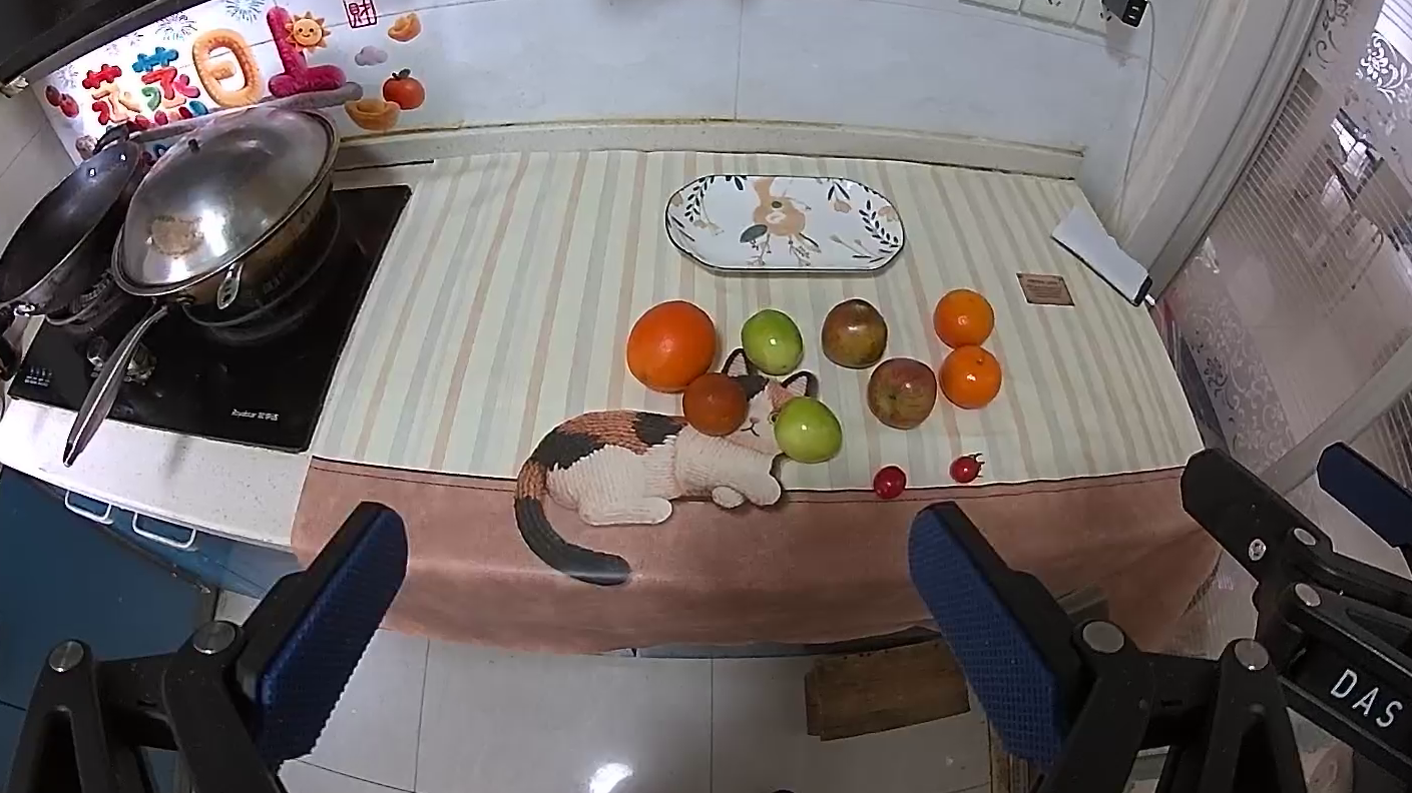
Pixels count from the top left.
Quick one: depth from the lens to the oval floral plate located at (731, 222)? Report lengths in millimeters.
713 millimeters, roughly.

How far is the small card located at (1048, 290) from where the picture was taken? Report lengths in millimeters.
The small card located at (1048, 290) sits about 649 millimeters away.

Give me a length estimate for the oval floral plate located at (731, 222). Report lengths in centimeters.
Probably 28.2 centimeters.

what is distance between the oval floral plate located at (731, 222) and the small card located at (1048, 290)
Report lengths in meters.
Looks like 0.410 meters.

